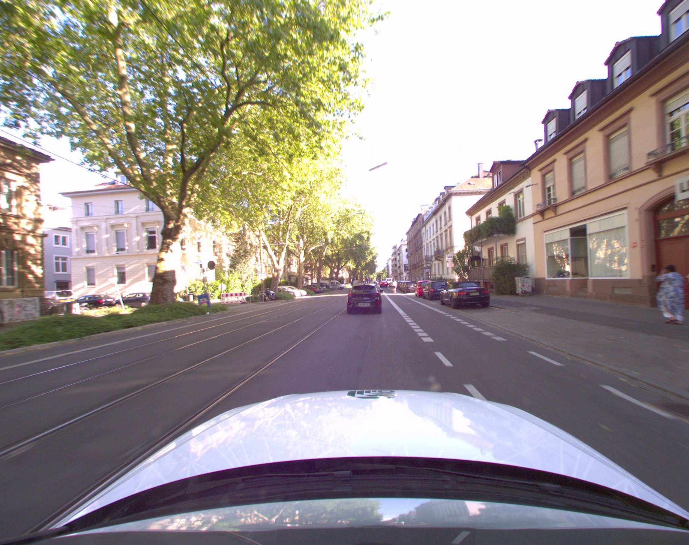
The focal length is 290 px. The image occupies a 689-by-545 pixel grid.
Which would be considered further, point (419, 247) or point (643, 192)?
point (419, 247)

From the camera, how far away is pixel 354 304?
1338cm

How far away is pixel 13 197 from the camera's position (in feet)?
63.9

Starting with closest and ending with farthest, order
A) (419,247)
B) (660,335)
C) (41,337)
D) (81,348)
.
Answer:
1. (660,335)
2. (81,348)
3. (41,337)
4. (419,247)

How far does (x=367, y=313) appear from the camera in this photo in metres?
14.0

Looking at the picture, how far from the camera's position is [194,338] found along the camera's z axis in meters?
9.37

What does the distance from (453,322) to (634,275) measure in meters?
7.75

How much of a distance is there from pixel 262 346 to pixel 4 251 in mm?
21526

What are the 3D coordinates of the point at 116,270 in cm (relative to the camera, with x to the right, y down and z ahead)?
(-2475, -19, 3408)

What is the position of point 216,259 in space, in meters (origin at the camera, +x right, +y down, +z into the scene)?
(-17.30, -1.71, 41.56)

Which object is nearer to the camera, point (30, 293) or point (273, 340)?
point (273, 340)

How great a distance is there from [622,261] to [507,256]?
10825 mm

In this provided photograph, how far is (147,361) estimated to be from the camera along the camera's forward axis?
6677 millimetres

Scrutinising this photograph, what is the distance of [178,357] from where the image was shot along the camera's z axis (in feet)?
21.9

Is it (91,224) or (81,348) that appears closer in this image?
(81,348)

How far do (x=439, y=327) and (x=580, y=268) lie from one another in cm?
1148

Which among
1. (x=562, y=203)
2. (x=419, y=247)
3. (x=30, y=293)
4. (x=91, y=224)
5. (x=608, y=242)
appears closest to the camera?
(x=608, y=242)

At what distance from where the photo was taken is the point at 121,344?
9155 mm

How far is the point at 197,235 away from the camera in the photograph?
38.2 metres

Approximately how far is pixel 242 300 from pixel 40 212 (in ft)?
46.7

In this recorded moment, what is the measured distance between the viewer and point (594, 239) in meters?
12.7

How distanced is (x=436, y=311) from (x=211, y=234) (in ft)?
117

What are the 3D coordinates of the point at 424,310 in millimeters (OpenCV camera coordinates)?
(4212, 1934, 14776)
